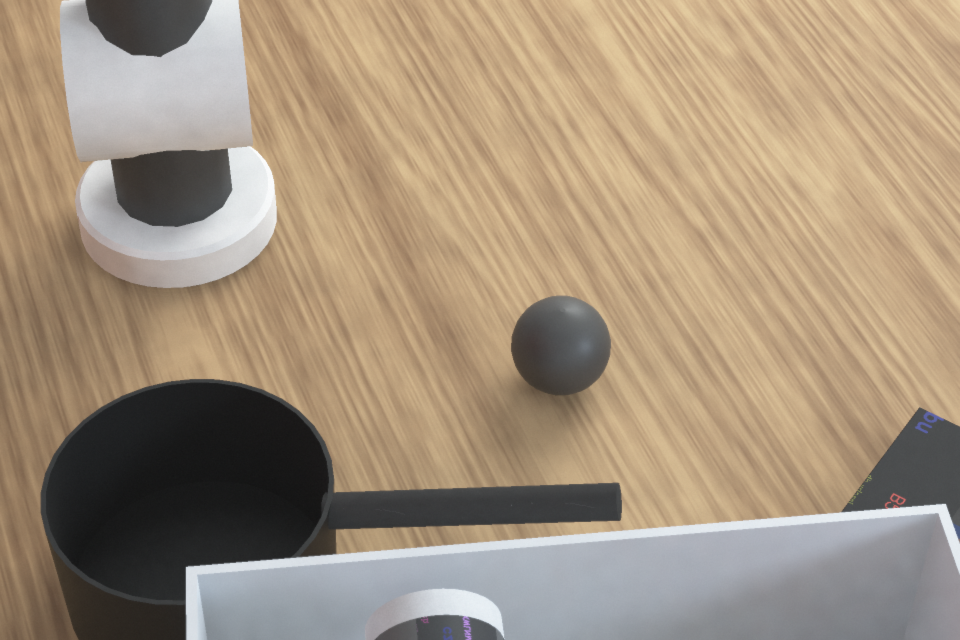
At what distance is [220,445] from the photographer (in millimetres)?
1236

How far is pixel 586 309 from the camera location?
1289 mm

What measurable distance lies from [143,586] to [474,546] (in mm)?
279

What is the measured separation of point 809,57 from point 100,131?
23.45 inches

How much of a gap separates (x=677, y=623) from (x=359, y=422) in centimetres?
30.8

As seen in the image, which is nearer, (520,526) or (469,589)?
(469,589)

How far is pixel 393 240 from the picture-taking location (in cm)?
142.5

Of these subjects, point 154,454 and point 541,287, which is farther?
point 541,287

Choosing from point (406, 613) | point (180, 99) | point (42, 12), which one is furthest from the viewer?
point (42, 12)

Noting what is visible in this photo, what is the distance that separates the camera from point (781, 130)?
1.515 metres

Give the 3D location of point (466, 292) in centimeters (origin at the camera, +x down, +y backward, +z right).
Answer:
(-1.9, -138.8, -1.0)

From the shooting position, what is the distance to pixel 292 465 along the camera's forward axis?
1.219 metres

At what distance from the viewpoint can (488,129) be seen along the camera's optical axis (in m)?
1.514

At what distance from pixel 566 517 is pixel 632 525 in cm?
14.6

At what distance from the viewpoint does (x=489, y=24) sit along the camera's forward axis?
160.7 cm

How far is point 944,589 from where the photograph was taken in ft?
3.387

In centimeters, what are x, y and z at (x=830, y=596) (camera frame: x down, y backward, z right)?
(15.2, -107.7, 19.3)
